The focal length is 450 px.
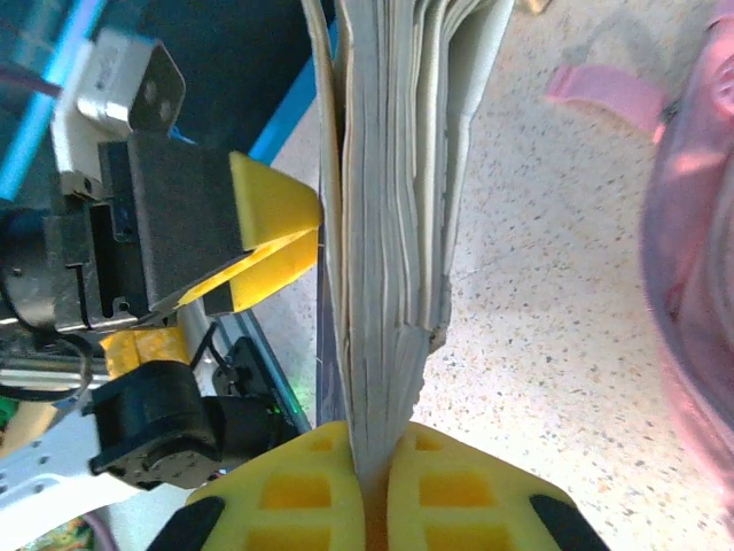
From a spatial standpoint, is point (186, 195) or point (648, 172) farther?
point (648, 172)

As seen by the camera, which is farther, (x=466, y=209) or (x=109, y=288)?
(x=466, y=209)

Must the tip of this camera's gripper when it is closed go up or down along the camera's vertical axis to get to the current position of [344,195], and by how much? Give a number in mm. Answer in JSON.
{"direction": "up", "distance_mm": 48}

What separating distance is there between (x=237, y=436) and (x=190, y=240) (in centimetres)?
27.4

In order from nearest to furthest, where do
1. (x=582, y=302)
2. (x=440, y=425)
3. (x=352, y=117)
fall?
(x=352, y=117)
(x=582, y=302)
(x=440, y=425)

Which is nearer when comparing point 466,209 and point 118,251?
point 118,251

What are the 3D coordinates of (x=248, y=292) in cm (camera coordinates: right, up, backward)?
(-6.7, -0.7, -25.0)

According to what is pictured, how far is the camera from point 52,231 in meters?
0.156

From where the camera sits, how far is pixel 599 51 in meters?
0.309

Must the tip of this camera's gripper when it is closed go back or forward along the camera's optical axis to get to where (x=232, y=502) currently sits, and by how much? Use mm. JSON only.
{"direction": "back", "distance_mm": 31}

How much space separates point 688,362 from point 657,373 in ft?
0.188

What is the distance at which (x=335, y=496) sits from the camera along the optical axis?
6.4cm

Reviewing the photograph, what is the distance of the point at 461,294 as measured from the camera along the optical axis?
13.18 inches

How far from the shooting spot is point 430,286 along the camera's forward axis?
0.079 metres

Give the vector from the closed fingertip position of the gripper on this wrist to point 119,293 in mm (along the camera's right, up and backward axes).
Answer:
(-86, 30, -59)

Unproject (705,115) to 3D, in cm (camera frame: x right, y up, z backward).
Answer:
(17.0, 8.3, -22.3)

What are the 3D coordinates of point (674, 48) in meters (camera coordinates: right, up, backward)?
(0.192, 0.145, -0.278)

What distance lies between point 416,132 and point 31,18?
19.53 inches

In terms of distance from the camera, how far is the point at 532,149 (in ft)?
1.065

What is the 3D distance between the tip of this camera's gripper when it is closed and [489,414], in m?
0.230

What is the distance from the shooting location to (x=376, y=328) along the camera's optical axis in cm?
7.5

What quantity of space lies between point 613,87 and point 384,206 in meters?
0.291

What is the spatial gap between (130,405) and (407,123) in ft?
1.078

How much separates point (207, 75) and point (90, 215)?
42.3cm

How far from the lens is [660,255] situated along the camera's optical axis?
0.217m

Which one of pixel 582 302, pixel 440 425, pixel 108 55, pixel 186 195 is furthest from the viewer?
pixel 440 425

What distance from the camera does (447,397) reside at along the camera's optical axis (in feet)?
1.060
